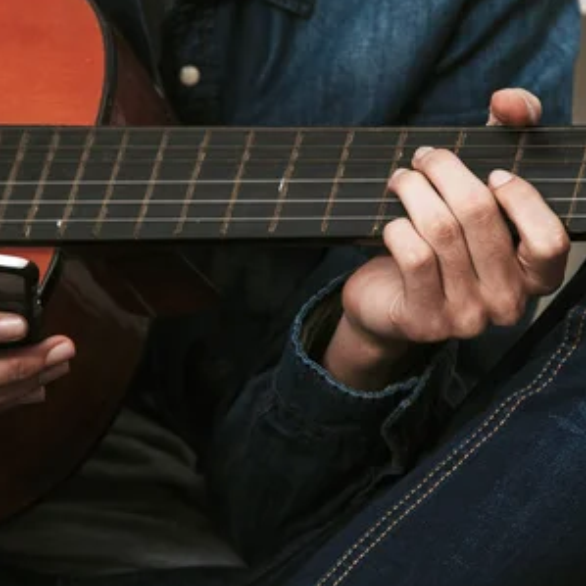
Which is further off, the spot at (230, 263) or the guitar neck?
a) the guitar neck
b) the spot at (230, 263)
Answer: b
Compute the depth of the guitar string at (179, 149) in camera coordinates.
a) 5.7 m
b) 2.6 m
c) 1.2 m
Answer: c
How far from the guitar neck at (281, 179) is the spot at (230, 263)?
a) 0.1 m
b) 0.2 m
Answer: b
